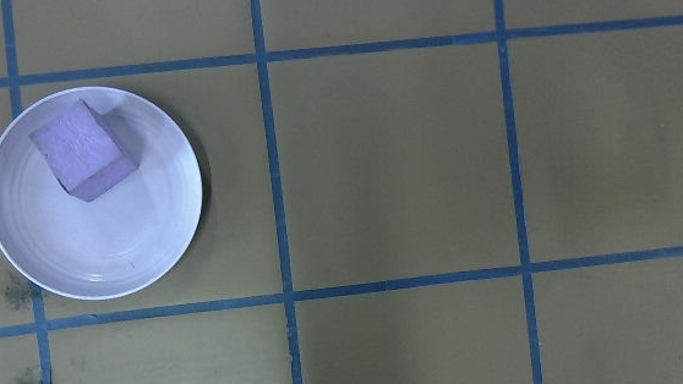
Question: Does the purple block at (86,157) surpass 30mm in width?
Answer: Yes

